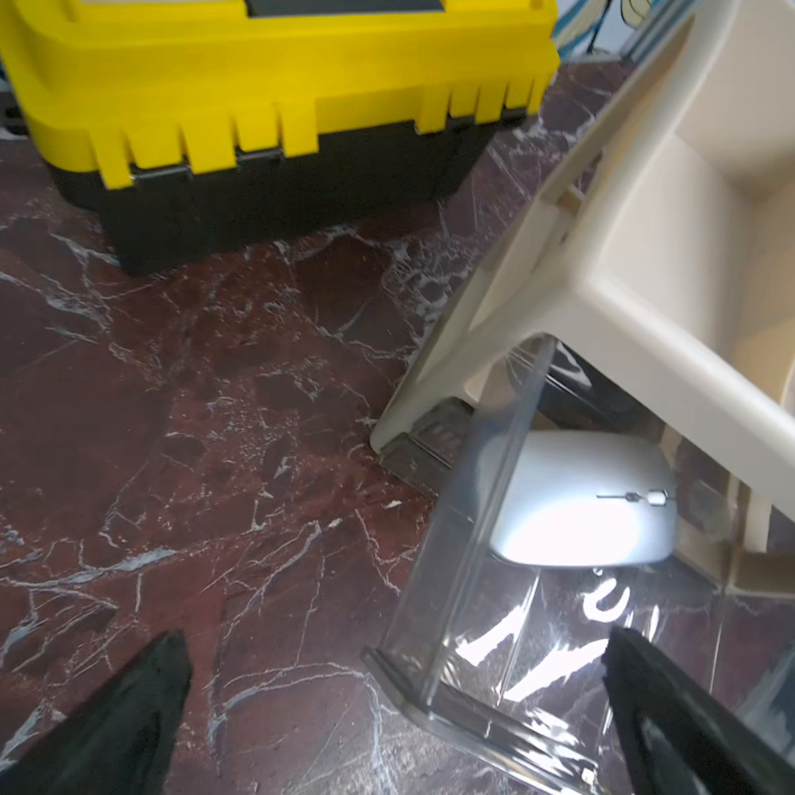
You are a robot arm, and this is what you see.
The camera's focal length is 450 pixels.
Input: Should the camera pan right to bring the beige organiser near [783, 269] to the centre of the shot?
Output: yes
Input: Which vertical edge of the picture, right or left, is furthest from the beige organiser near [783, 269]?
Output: left
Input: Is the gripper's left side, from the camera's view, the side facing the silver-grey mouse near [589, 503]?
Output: no
